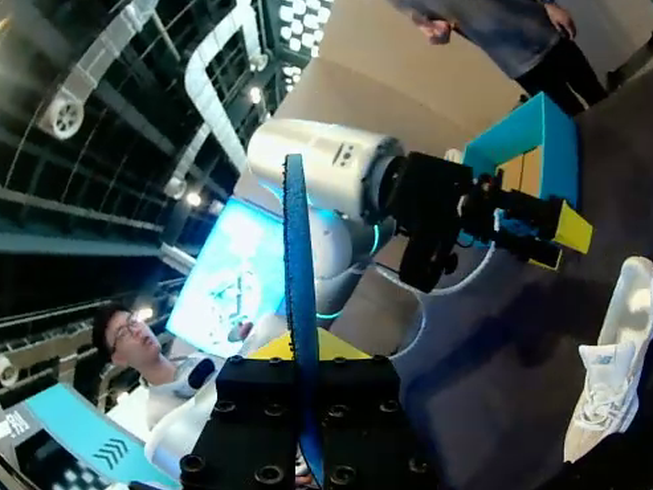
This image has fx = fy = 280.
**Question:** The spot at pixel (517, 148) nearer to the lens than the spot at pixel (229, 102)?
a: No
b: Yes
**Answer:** b

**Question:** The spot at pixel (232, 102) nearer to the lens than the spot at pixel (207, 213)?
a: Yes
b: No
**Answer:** a

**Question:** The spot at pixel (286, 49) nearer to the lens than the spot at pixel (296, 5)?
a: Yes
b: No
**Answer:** b

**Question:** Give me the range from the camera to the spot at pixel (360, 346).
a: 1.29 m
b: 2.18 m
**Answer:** b

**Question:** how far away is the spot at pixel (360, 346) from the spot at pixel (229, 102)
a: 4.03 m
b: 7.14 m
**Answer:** b

